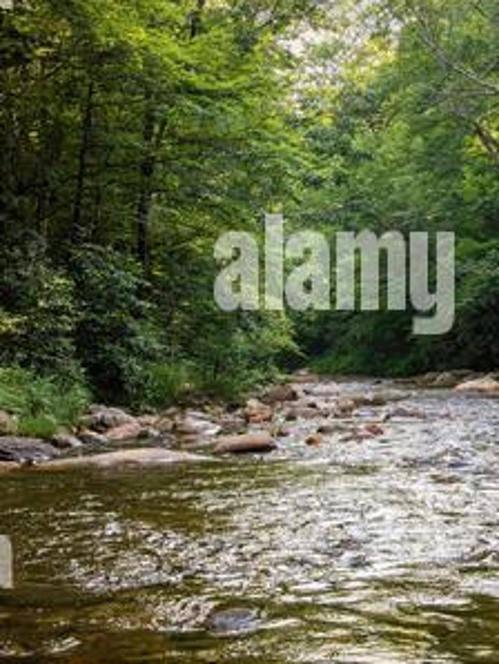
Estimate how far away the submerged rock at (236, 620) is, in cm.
354.9
